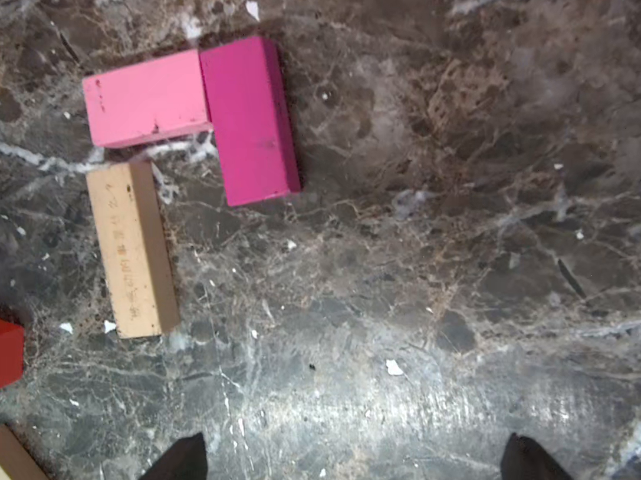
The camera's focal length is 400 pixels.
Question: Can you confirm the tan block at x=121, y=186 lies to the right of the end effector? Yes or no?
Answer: no

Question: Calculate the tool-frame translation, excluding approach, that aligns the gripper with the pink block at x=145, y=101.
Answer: Shift 9.0 cm left and 5.8 cm up.

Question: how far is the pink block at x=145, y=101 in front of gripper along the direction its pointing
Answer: About 11.4 cm.

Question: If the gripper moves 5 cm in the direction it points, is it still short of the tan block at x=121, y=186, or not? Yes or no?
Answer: yes

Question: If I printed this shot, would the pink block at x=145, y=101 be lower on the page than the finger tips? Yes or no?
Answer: No.

